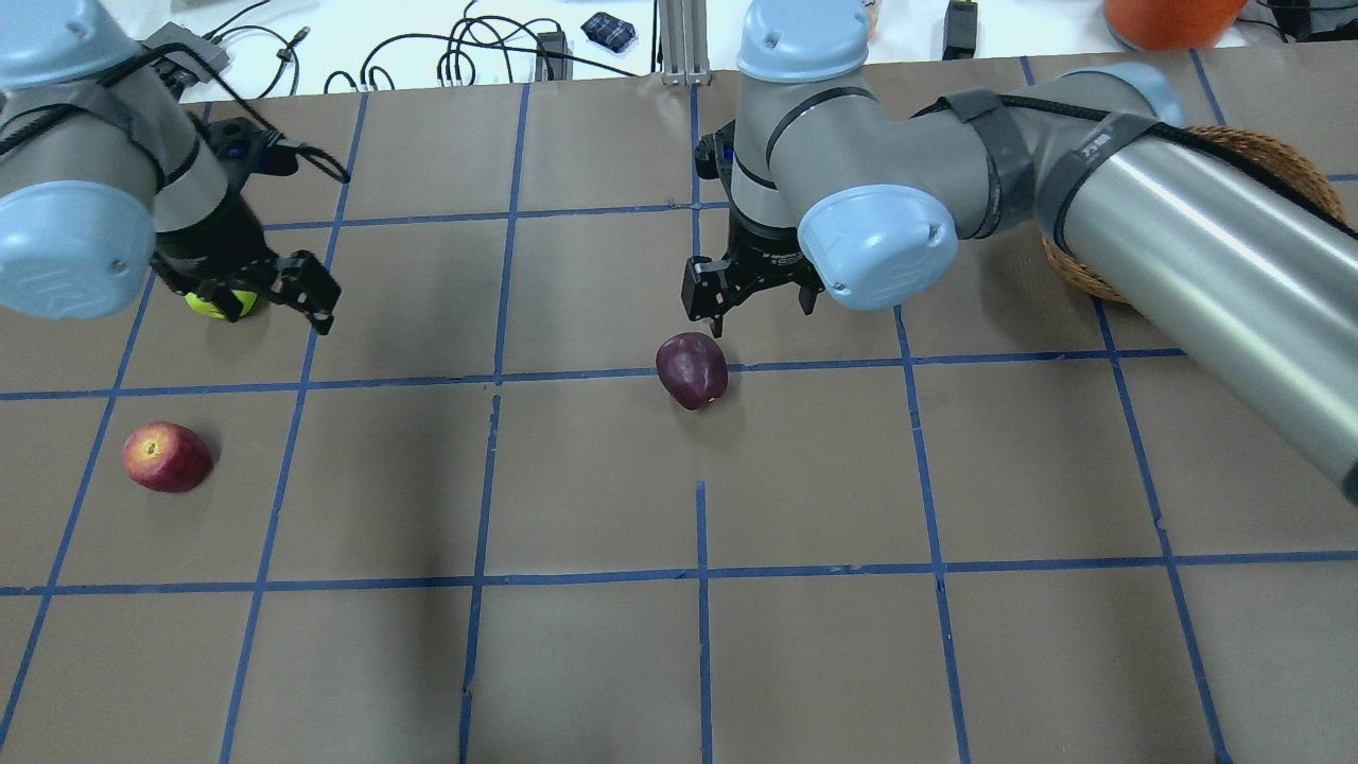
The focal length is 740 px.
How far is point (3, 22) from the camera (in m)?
0.421
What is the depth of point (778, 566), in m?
0.783
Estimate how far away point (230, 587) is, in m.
0.806
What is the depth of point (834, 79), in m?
0.429
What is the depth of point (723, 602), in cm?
77.2
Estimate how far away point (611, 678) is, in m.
0.746
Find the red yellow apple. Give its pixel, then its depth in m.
(161, 456), 0.806 m
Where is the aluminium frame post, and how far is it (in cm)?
(682, 23), 97.7 cm
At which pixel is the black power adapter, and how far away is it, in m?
(554, 58), 1.172 m
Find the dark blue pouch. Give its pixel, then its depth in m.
(610, 33), 1.209 m
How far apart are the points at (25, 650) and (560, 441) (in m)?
0.607
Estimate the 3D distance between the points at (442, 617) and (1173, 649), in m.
0.739
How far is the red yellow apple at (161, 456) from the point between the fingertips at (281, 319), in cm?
25.0
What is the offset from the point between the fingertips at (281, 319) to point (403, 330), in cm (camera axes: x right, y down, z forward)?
3.2, -0.5, 22.6
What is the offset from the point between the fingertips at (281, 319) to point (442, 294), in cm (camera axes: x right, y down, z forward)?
7.8, -5.2, 23.8
